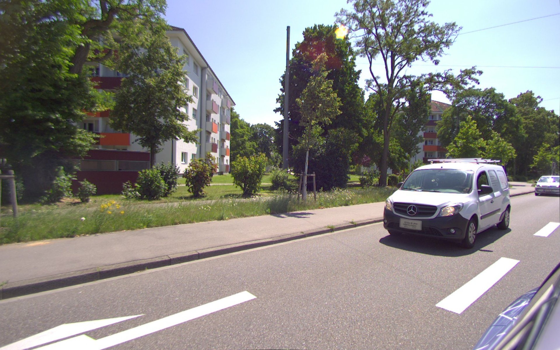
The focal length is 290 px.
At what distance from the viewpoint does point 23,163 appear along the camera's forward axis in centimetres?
972

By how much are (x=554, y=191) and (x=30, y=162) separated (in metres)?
30.8

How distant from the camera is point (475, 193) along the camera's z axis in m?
6.12

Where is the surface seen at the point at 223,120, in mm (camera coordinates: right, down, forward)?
(-8647, -8076, 47897)

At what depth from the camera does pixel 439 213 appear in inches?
227

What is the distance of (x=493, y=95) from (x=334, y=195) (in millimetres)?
43827

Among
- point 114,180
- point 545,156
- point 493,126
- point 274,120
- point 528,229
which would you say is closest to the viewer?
point 528,229

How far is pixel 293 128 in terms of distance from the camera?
26.5m

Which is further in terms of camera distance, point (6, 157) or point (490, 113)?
point (490, 113)

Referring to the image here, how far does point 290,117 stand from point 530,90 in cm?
6047

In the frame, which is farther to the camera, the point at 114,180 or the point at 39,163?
the point at 114,180

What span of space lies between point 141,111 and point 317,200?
13.3 m

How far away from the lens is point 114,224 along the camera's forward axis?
21.8 ft

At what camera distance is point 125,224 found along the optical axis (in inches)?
267

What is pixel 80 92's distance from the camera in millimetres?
11710

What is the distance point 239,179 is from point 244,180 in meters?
0.29

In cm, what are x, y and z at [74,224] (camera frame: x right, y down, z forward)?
(-435, 109, 625)

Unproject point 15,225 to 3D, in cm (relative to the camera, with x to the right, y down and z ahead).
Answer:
(-503, 100, 560)

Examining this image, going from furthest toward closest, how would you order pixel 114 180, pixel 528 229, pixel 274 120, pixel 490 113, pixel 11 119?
pixel 490 113 → pixel 274 120 → pixel 114 180 → pixel 11 119 → pixel 528 229

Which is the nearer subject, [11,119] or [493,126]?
[11,119]

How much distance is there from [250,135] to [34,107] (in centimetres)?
7003

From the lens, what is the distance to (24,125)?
34.3 ft

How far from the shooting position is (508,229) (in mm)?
7771
